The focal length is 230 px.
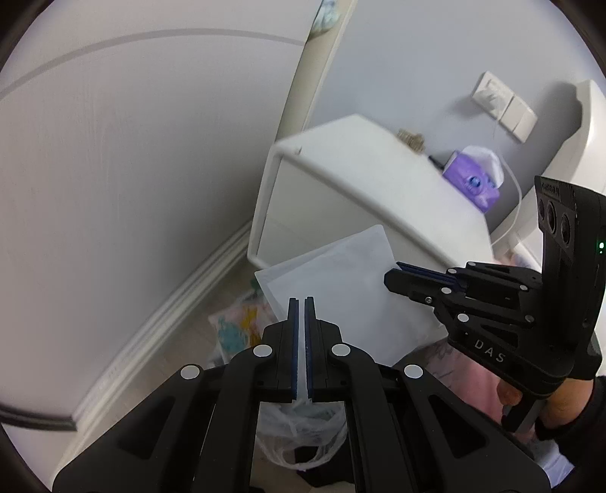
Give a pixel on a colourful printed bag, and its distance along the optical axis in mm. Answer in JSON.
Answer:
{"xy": [238, 326], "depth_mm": 326}

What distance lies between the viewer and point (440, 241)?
24.8 cm

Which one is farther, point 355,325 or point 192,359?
point 192,359

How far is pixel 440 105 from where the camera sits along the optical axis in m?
0.391

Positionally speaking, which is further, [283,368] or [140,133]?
[140,133]

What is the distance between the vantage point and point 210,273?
0.605m

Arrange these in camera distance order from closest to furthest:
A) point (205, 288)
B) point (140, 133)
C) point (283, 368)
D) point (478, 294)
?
1. point (283, 368)
2. point (478, 294)
3. point (140, 133)
4. point (205, 288)

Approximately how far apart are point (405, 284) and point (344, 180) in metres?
0.162

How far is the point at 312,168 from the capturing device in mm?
276

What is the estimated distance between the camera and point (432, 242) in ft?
0.798

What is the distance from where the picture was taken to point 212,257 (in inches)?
24.55

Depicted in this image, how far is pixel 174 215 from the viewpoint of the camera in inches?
15.28

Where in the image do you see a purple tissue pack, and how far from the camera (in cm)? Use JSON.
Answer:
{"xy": [473, 178], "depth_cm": 36.9}

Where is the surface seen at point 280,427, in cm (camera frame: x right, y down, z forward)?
(-2.2, 22.3, 22.7)

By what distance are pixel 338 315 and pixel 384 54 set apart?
566 millimetres

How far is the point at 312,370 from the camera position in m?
0.066

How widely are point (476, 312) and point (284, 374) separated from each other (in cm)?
10.1

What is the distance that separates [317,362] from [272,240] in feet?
1.115

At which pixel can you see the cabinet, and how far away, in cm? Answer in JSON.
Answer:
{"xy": [363, 182], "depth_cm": 26.8}

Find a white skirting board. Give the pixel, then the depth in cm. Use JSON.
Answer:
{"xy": [151, 334], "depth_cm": 45.0}

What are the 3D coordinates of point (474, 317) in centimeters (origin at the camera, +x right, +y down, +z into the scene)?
(9.0, 3.6, 9.1)
